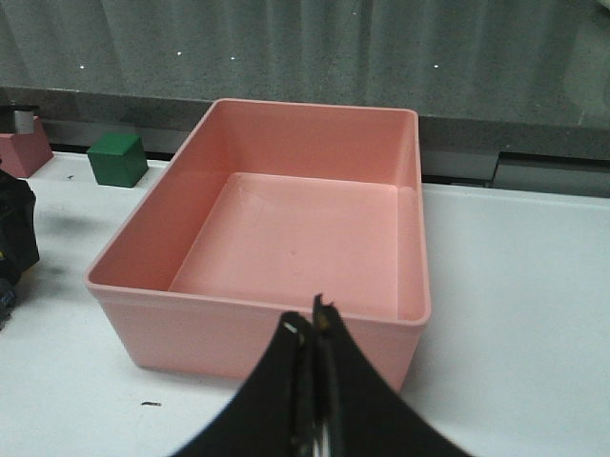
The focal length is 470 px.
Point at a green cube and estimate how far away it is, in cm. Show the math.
Location: (117, 157)
Endpoints: (117, 133), (117, 186)
Apparent size = 186 - 133 = 53 px
Real size: about 6.7 cm
Distance from the camera = focal length * real size / apparent size = 470 * 6.7 / 53 = 59.4 cm
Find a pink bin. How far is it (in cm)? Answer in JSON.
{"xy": [284, 204], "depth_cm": 56.3}
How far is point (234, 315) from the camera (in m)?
0.32
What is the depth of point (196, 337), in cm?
34.6
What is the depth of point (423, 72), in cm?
64.7
